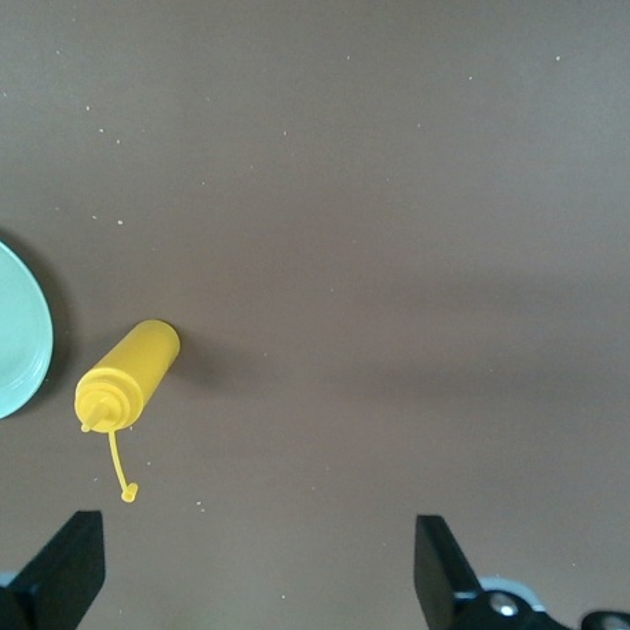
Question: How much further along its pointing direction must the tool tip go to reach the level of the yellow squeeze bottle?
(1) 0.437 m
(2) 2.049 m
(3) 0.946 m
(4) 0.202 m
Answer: 4

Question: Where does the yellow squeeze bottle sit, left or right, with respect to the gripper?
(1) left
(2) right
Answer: 1

